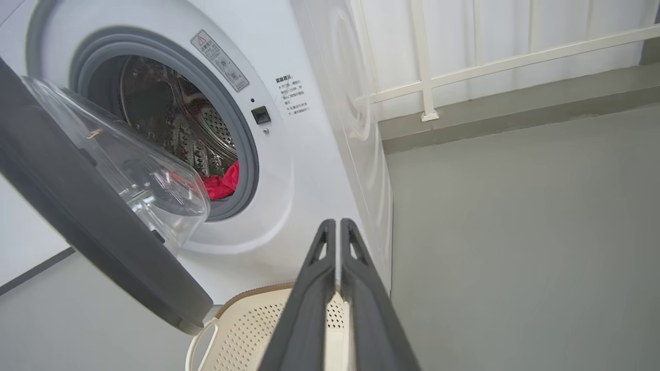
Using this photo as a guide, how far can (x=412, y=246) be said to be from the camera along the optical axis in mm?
672

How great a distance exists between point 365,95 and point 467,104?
777 mm

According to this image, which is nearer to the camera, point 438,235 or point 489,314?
point 489,314

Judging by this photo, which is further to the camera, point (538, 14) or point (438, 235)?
point (538, 14)

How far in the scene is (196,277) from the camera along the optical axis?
619mm

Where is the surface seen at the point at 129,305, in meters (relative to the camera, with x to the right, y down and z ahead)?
(-0.707, 0.344, 0.870)

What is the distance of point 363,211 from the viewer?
42.5 centimetres

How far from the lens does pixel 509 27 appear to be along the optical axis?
0.929 meters

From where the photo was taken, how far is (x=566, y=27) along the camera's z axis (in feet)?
2.881

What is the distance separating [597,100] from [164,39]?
4.216 feet

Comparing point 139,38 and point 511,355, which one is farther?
point 511,355

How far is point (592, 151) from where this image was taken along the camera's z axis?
0.723 meters

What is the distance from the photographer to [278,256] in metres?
0.498

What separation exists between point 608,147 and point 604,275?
20.13 inches

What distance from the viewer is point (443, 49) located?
1019 millimetres

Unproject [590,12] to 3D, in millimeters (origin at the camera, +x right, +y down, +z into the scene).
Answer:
(928, -699, 826)

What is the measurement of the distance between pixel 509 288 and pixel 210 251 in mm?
622
